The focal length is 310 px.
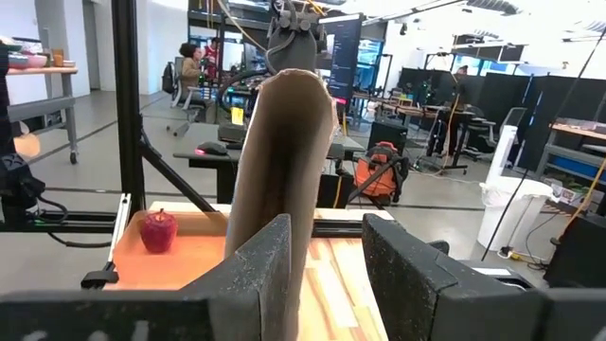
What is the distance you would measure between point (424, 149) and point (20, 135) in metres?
5.01

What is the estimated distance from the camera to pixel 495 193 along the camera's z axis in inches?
99.27

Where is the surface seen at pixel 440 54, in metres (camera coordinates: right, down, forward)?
(2.275, -1.918, 4.960)

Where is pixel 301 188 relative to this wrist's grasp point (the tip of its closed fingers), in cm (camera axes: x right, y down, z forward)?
(-1.0, -0.9, 7.0)

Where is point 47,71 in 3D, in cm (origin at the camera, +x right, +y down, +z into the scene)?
(-206.0, -82.6, 248.6)

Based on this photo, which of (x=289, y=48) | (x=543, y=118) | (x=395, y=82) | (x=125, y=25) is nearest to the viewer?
(x=289, y=48)

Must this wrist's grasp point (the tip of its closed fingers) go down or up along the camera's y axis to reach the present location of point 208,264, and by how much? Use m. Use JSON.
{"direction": "down", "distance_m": 0.166}

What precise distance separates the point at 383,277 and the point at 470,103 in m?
5.15

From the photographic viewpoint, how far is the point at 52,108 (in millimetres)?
2770

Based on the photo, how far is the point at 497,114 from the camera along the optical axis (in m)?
4.70

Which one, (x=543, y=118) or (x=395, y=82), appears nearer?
(x=543, y=118)

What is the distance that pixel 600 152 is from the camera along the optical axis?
359.0 cm

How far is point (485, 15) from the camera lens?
4.80 metres

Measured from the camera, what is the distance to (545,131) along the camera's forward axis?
433.0 cm

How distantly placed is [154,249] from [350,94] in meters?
0.87

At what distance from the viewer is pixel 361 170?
320.6cm

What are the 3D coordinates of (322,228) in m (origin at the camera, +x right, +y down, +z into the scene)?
(0.062, 0.159, 0.875)

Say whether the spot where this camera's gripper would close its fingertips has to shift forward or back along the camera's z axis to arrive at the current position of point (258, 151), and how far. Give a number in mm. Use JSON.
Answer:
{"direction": "forward", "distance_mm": 72}

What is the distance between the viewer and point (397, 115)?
17.061 ft

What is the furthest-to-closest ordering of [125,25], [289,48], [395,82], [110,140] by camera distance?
[395,82] → [110,140] → [125,25] → [289,48]

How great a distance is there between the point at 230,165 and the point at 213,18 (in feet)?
15.77

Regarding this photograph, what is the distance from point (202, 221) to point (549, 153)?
191.32 inches

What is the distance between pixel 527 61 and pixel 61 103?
6164mm

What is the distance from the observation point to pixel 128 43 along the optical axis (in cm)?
60.5

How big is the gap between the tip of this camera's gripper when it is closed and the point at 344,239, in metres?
0.77

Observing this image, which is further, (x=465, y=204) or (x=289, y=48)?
(x=465, y=204)

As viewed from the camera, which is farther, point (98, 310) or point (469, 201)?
point (469, 201)
